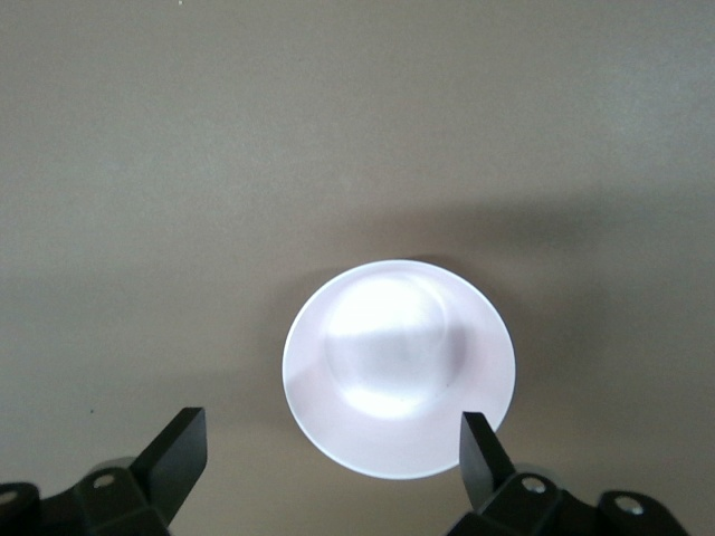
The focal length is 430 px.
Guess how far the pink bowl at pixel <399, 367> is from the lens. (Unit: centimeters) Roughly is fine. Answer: It's roughly 27 centimeters from the lens.
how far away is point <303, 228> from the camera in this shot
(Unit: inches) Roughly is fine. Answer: 10 inches, roughly.
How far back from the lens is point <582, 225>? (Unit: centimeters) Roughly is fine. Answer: It's 25 centimeters away.
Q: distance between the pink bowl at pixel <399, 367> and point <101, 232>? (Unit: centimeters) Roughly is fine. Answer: roughly 20 centimeters
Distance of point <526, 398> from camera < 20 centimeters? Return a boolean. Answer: False
